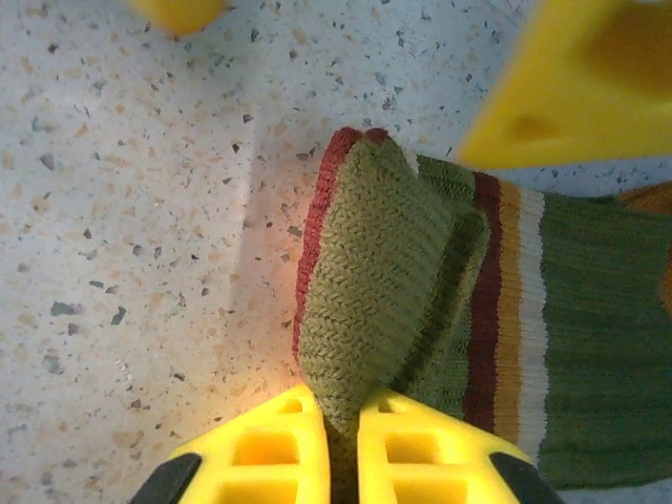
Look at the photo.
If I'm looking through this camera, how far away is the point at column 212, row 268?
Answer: roughly 9.8 cm
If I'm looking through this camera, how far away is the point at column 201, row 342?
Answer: roughly 9.6 cm
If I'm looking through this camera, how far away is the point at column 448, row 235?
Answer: roughly 10.6 cm
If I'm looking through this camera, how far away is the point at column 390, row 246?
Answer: roughly 8.8 cm
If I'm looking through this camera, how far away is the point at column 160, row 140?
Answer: roughly 9.6 cm
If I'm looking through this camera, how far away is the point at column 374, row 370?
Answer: roughly 8.6 cm
